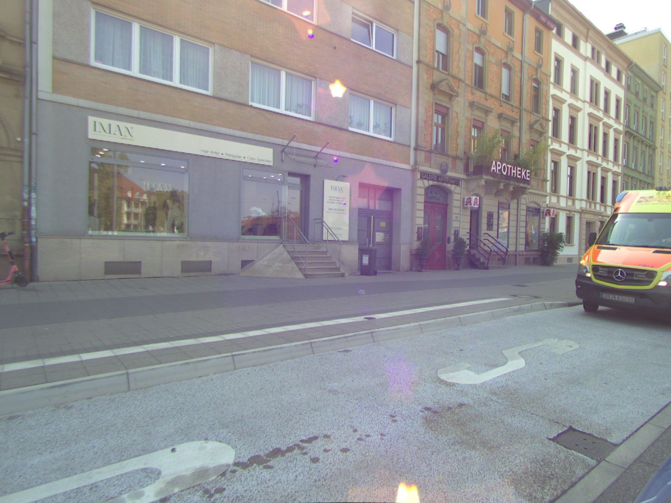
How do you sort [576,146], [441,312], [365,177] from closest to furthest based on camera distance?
[441,312] < [365,177] < [576,146]

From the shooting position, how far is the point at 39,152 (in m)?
10.5

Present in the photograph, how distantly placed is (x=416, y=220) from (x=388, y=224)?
1.28 m

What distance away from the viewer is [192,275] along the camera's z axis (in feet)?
41.4

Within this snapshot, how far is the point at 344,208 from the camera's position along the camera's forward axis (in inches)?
639

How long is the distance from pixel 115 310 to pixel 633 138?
43.3 metres

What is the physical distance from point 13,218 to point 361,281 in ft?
29.2

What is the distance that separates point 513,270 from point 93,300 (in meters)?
17.2

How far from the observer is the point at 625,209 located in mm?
8840

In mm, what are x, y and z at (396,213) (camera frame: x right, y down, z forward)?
(2751, -1638, 18594)

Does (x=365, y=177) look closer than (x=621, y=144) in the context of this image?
Yes

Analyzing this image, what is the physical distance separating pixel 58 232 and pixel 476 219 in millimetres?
18797

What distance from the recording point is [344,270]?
45.9ft

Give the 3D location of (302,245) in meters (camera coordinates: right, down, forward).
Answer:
(-1.12, -0.20, 14.59)

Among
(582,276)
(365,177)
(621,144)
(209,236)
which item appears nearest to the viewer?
(582,276)

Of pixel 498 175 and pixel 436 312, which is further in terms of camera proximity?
pixel 498 175

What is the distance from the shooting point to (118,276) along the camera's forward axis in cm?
1156

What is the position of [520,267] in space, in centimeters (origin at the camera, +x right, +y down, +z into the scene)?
(993, 81, 2195)

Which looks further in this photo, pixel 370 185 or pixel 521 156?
pixel 521 156

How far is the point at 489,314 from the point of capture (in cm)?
736

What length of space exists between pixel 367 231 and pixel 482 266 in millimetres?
7119

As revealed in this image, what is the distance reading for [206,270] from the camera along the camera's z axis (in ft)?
42.9

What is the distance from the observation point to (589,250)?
8448 millimetres
